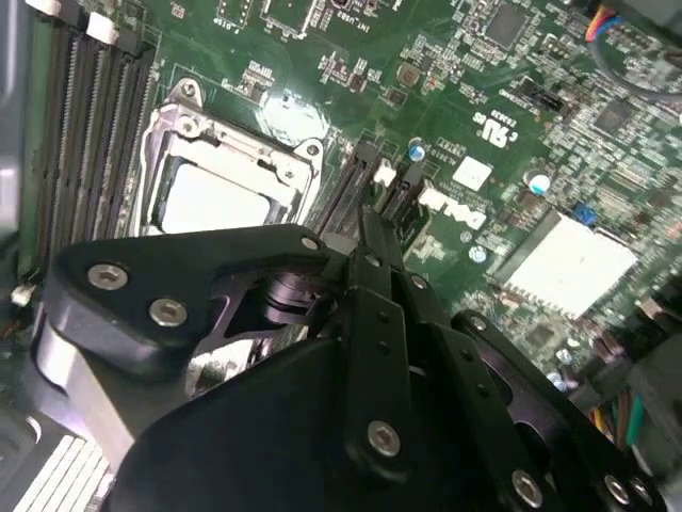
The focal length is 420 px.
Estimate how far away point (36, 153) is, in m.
0.189
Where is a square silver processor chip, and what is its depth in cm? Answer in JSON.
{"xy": [567, 264], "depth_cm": 19.4}
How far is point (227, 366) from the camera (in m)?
0.258
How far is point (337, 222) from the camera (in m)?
0.197
